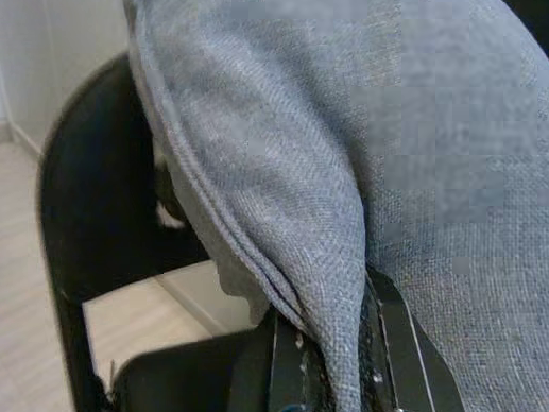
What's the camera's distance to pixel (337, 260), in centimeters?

Estimated at 8.4cm.

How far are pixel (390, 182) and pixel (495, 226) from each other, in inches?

Best guess: 1.1in.

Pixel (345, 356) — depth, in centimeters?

Maybe 7.0cm.

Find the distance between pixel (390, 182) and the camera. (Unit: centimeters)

I'd estimate 10.6cm.

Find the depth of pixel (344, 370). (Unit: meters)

Maybe 0.069m.

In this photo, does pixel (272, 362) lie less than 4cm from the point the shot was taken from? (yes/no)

no

